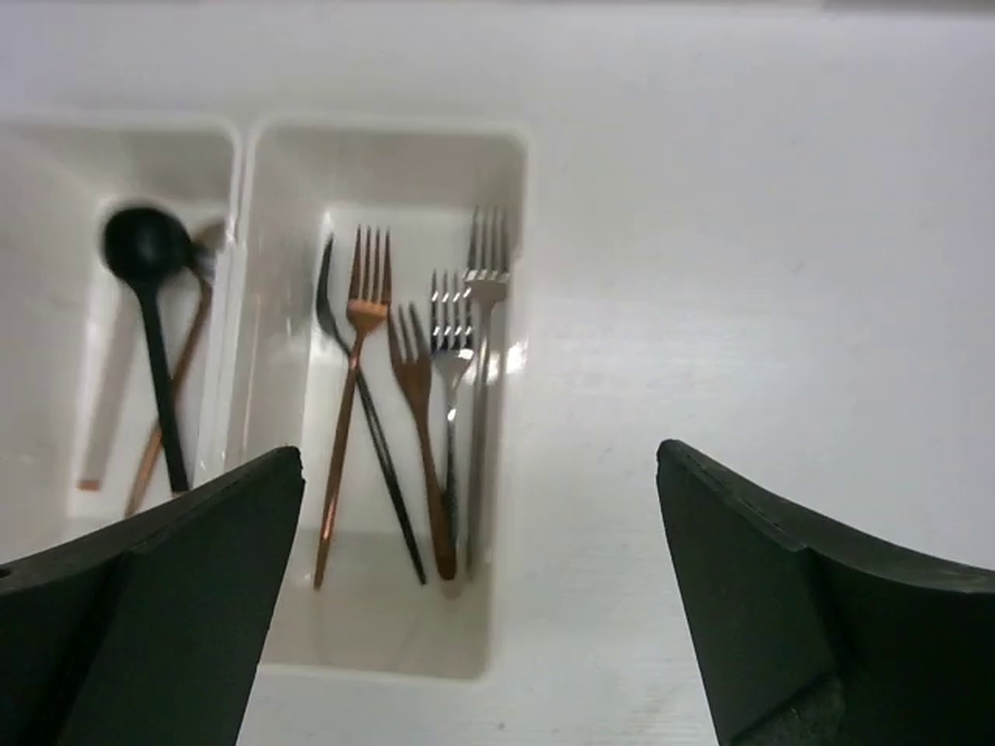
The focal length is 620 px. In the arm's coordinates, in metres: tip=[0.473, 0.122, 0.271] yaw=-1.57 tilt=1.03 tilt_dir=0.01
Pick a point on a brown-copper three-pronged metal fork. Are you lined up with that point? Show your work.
Brown-copper three-pronged metal fork: at (409, 350)
Going straight down, the gripper lands at: (505, 467)
Error right in the picture ≈ -0.057 m
Error up in the picture ≈ 0.072 m
Picture right, in the arm's axes = (cos(yaw), sin(yaw)) = (cos(-1.57), sin(-1.57)) = (0.001, -1.000)
Picture up, in the arm's axes = (-sin(yaw), cos(yaw)) = (1.000, 0.001)
Move = error right × picture right + error up × picture up = -0.057 × (0.001, -1.000) + 0.072 × (1.000, 0.001) = (0.072, 0.057) m
Target = tip + move = (0.473, 0.122) + (0.072, 0.057) = (0.545, 0.179) m
Distance to move = √(0.072² + 0.057²) = 0.092 m
Lined up (within 0.02 m)? 0.092 ≥ 0.02, so no
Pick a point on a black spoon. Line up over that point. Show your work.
Black spoon: at (146, 244)
Going straight down, the gripper lands at: (505, 467)
Error right in the picture ≈ -0.202 m
Error up in the picture ≈ 0.128 m
Picture right, in the arm's axes = (cos(yaw), sin(yaw)) = (cos(-1.57), sin(-1.57)) = (0.001, -1.000)
Picture up, in the arm's axes = (-sin(yaw), cos(yaw)) = (1.000, 0.001)
Move = error right × picture right + error up × picture up = -0.202 × (0.001, -1.000) + 0.128 × (1.000, 0.001) = (0.128, 0.202) m
Target = tip + move = (0.473, 0.122) + (0.128, 0.202) = (0.601, 0.324) m
Distance to move = √(0.128² + 0.202²) = 0.239 m
Already lined up (within 0.02 m)? 0.239 ≥ 0.02, so no
